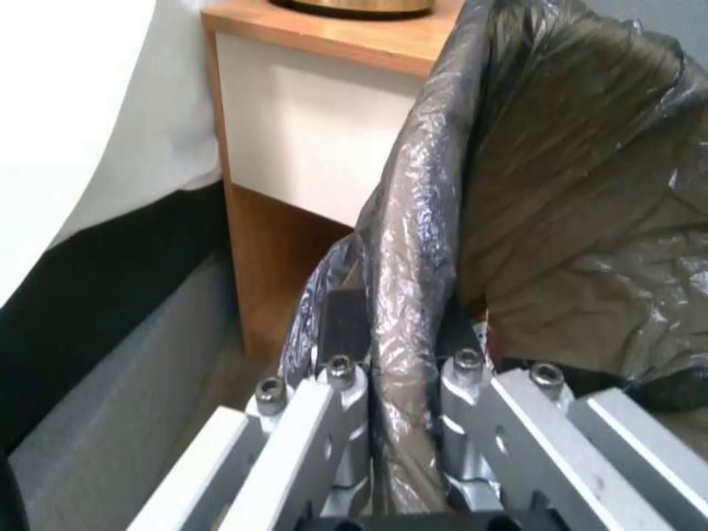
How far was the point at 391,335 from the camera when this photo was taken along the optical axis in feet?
0.340

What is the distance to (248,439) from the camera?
85 mm

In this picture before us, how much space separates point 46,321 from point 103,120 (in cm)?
15.7

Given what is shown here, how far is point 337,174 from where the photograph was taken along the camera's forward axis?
42.2cm

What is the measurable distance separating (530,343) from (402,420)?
5.85 inches

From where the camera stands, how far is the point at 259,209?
575 mm

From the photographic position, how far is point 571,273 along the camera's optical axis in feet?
0.683

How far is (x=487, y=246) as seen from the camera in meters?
0.204

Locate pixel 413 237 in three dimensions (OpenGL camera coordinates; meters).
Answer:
(0.018, 0.007, -0.110)

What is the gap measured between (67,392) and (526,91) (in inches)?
18.46

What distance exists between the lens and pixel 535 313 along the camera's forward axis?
0.214 meters

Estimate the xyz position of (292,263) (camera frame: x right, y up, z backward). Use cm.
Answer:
(-11.6, 0.6, -69.9)

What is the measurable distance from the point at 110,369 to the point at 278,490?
1.472ft

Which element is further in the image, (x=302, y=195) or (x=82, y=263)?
(x=302, y=195)

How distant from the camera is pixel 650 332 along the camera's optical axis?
0.196 m

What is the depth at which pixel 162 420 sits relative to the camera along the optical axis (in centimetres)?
51.0

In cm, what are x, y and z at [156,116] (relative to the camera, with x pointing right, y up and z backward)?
(-22.0, 12.7, -40.3)

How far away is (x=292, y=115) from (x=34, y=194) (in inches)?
9.44

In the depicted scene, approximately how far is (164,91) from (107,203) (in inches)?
4.45

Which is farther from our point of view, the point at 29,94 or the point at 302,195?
the point at 302,195

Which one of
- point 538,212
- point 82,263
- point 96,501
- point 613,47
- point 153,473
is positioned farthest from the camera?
point 153,473

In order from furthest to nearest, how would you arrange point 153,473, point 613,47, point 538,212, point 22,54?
point 153,473
point 22,54
point 538,212
point 613,47

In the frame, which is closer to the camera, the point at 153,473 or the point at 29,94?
the point at 29,94
